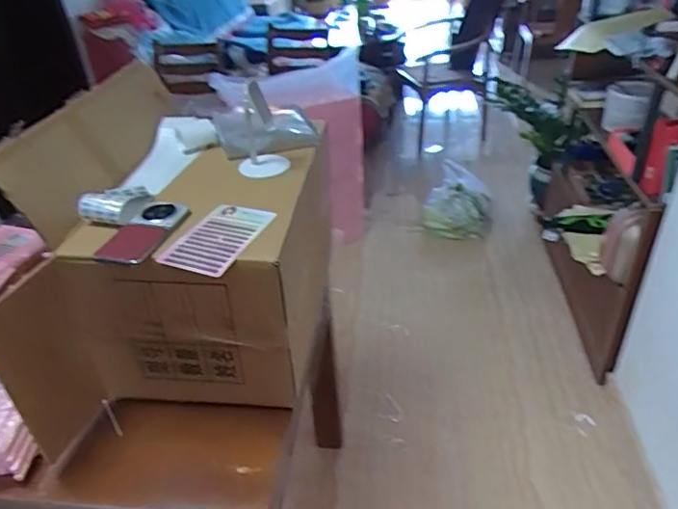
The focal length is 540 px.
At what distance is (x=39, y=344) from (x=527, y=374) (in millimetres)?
1730

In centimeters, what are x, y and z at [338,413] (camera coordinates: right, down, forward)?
(-0.2, 53.0, 179.7)

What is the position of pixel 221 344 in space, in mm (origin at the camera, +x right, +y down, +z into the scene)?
(-191, 145, 865)

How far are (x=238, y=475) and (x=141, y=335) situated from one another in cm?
27.7

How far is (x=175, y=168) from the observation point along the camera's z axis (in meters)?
1.135

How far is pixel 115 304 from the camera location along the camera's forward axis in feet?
2.818

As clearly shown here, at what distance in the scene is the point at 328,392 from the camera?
175.0 centimetres

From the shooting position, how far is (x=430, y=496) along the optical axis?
166.4 centimetres

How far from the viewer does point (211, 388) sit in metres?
0.938

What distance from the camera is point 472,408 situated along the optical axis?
1.969 metres

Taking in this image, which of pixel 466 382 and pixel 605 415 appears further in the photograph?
pixel 466 382

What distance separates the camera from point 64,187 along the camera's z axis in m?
1.001

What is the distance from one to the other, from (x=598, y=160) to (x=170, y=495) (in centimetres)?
234.4

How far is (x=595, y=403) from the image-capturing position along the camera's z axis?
6.283ft

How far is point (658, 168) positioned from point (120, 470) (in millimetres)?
1586

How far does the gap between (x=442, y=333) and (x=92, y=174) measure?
158.7 cm

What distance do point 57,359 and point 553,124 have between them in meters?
2.488

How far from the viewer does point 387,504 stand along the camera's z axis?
65.54 inches

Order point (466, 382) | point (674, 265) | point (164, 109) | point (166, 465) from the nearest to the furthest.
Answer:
point (166, 465) < point (164, 109) < point (674, 265) < point (466, 382)

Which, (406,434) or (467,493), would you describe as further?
(406,434)

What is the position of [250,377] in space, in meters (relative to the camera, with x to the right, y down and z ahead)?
(-0.150, 0.208, 0.911)

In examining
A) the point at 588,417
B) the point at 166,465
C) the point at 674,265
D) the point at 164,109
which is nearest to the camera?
the point at 166,465

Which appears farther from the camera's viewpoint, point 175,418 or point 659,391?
point 659,391
